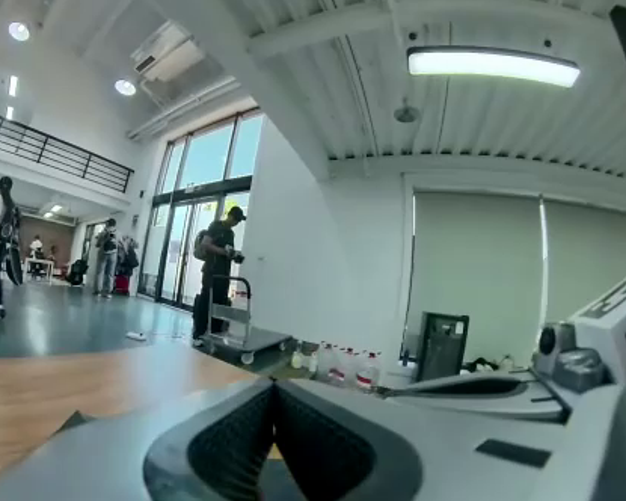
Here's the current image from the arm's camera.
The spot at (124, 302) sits 354.2 centimetres from the camera.
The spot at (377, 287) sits 268.9 centimetres from the camera.
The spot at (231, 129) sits 446.2 centimetres from the camera.
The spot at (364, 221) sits 288.4 centimetres from the camera.
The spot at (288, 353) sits 272.6 centimetres from the camera.
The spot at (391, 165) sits 283.2 centimetres from the camera.
